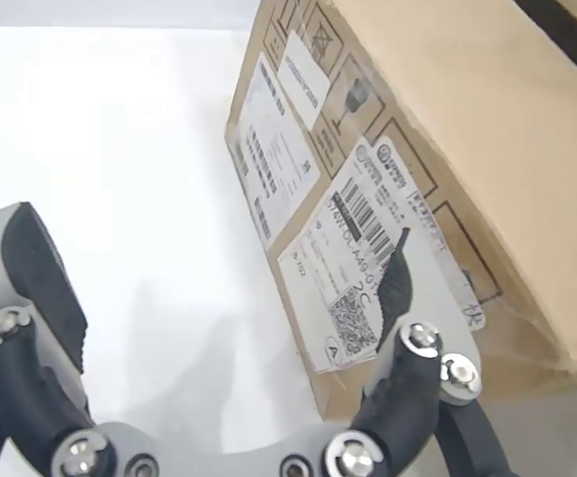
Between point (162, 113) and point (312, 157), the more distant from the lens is point (162, 113).
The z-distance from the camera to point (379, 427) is 7 cm.
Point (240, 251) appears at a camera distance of 27 cm.
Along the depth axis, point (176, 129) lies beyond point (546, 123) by 14 cm.
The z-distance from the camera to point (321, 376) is 23 cm.
